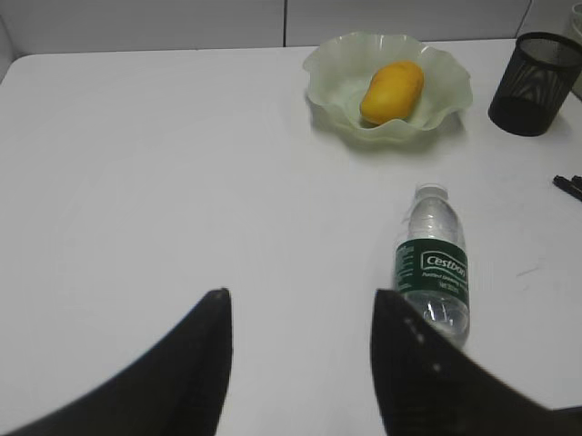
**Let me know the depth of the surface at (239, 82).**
633 millimetres

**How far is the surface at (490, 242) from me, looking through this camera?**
451 millimetres

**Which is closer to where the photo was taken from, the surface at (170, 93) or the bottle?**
the bottle

